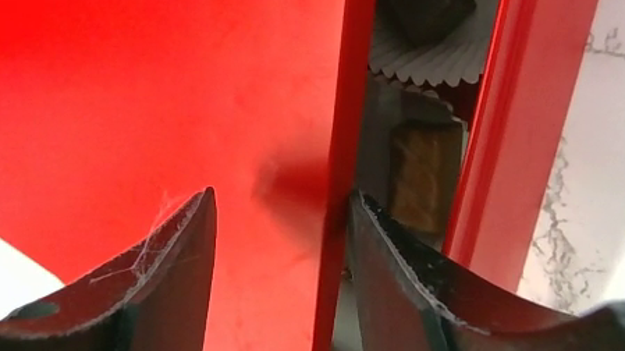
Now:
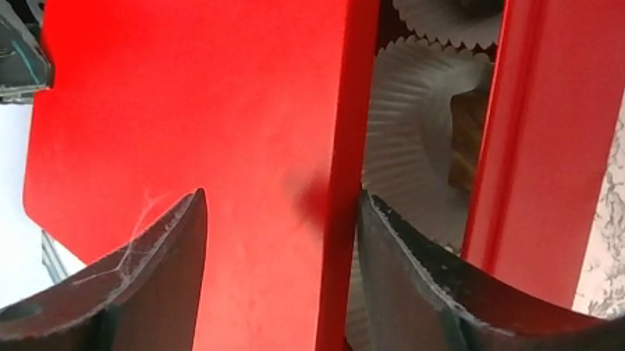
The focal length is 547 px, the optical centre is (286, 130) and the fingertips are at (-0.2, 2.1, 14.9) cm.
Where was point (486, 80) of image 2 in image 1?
[441, 112]
